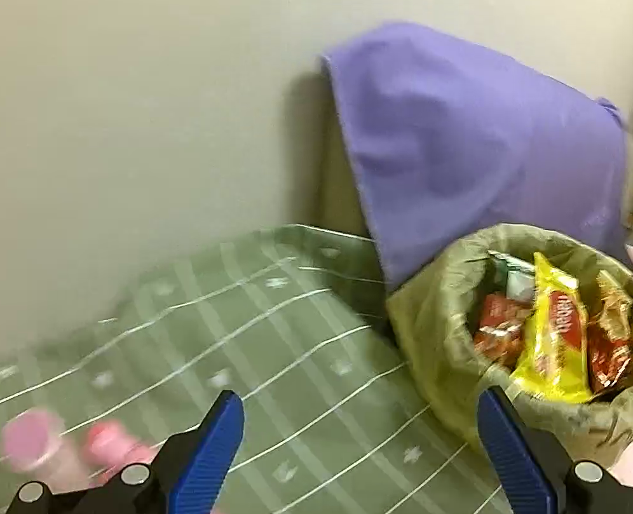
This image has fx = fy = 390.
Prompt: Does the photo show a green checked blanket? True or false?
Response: True.

